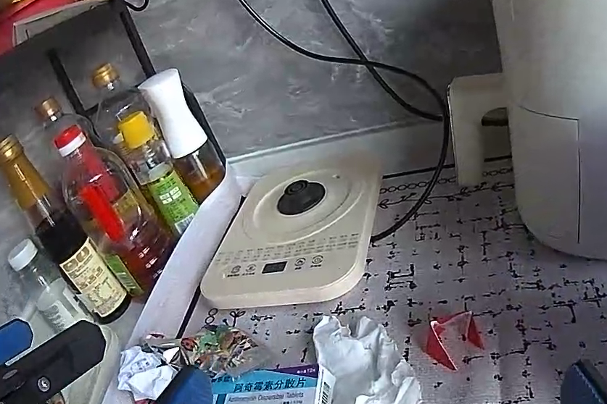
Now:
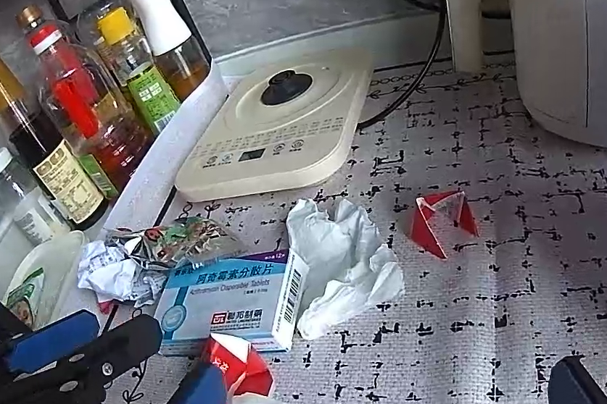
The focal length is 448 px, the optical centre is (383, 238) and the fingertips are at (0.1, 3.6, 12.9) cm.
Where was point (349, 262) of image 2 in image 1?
[372, 375]
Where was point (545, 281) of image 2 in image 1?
[542, 387]
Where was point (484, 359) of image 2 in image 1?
out of view
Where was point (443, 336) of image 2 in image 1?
out of view
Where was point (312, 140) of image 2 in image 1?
[331, 256]
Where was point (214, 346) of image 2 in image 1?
out of view
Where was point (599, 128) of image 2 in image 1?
[589, 244]
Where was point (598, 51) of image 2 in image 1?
[589, 182]
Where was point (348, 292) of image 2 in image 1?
[374, 403]
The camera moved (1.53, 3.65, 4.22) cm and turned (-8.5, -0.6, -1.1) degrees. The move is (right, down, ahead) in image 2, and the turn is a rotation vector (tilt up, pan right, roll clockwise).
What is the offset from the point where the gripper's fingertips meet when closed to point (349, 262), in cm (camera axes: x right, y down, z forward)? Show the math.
Match in image 1: (372, 375)
Lens distortion: too large to triangulate
Depth by eye ≈ 28.4 cm
Right of the camera = (x − centre x) × depth ÷ focal length = (349 − 383) × 28.4 ÷ 448 = -2.2 cm
Down from the camera = (y − centre y) × depth ÷ focal length = (262 − 238) × 28.4 ÷ 448 = 1.5 cm
From the fingertips = (right, down, depth) − fingertips = (-2.2, 1.5, 28.4) − (0.1, 3.6, 12.9) = (-2.3, -2.1, 15.5) cm
Between the fingers? no
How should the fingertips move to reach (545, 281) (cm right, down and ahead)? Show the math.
Match in image 1: (542, 387)
Lens distortion: too large to triangulate
Depth by eye ≈ 24.7 cm
Right of the camera ≈ 9.4 cm
Down from the camera ≈ 2.5 cm
From the fingertips = (right, down, depth) − fingertips = (9.4, 2.5, 24.7) − (0.1, 3.6, 12.9) = (9.3, -1.1, 11.8) cm
Between the fingers? no
